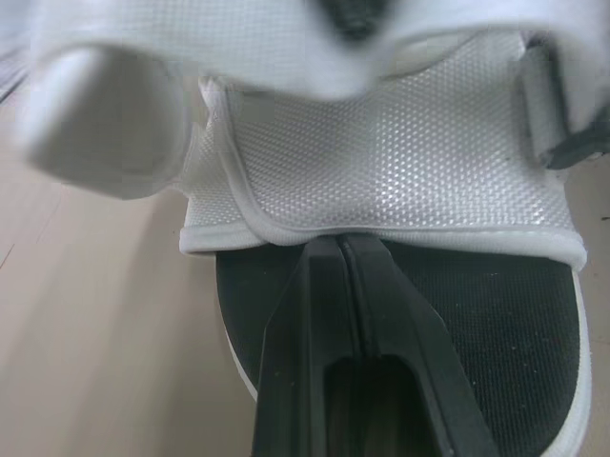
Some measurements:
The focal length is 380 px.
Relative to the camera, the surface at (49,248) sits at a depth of 19.5 cm.
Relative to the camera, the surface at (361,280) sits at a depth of 6.7 cm.
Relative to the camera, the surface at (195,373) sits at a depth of 11.7 cm.
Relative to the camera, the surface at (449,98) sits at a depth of 8.7 cm.
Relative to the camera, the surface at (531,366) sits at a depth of 8.0 cm.
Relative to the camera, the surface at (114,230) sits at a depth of 18.4 cm.
